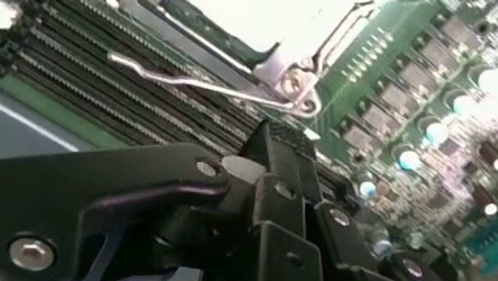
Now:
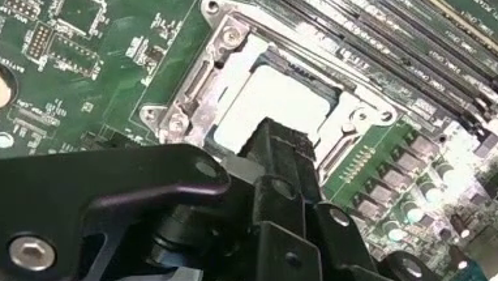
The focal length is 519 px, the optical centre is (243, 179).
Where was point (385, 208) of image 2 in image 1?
[397, 123]
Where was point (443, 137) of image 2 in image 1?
[484, 26]
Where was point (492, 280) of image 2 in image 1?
out of view
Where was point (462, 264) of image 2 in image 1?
[489, 208]
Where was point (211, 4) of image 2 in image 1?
out of view
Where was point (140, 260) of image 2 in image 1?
on the gripper
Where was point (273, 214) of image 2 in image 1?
on the gripper
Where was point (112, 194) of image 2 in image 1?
on the gripper
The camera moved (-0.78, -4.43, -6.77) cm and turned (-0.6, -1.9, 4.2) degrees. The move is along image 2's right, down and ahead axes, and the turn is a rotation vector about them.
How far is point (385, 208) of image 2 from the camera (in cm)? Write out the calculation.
In image 1: (397, 123)
Lens distortion: small
Corrected for the turn = (397, 123) rotated by (0.6, 1.9, -4.2) degrees = (411, 105)
Shift in y = 105 − 208 = -103 px
Pixels from centre = 105 − 179 = -74 px
Depth = (focal length × move down − pixels from centre × move ahead) ÷ shift = (519 × (-4.43) − (-74) × (-6.77)) ÷ (-103) = (-2299.17 − 500.98) ÷ (-103) = -2800.15 ÷ (-103) = 27.2 cm
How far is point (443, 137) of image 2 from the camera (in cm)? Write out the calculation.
In image 1: (484, 26)
Lens distortion: small
Corrected for the turn = (484, 26) rotated by (0.6, 1.9, -4.2) degrees = (494, -1)
Shift in y = -1 − 137 = -138 px
Pixels from centre = -1 − 179 = -180 px
Depth = (focal length × move down − pixels from centre × move ahead) ÷ shift = (519 × (-4.43) − (-180) × (-6.77)) ÷ (-138) = (-2299.17 − 1218.6) ÷ (-138) = -3517.77 ÷ (-138) = 25.5 cm
